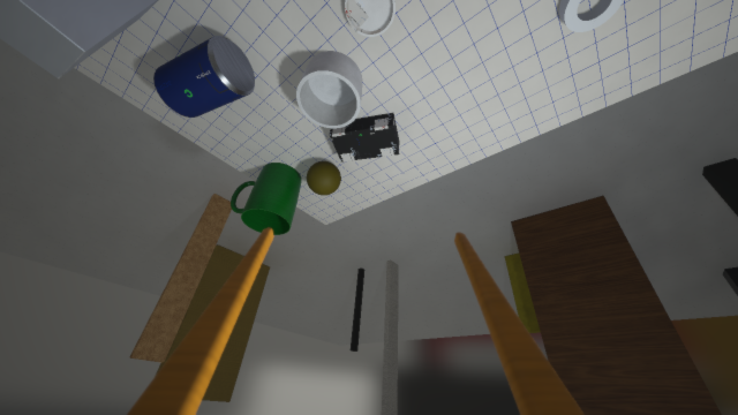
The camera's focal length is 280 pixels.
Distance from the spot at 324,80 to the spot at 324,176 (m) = 0.17 metres
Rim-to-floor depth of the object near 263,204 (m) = 0.11 metres
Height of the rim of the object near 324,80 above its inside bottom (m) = 0.05 metres
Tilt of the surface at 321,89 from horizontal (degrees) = 1°
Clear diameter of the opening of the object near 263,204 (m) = 0.09 metres
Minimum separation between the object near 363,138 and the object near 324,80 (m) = 0.03 metres
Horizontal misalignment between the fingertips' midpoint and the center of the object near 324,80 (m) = 0.15 metres
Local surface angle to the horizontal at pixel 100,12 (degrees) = 90°
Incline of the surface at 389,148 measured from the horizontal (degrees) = 0°
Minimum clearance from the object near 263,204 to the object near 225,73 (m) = 0.15 metres
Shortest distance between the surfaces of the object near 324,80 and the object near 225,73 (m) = 0.07 metres
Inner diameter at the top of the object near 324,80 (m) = 0.08 metres
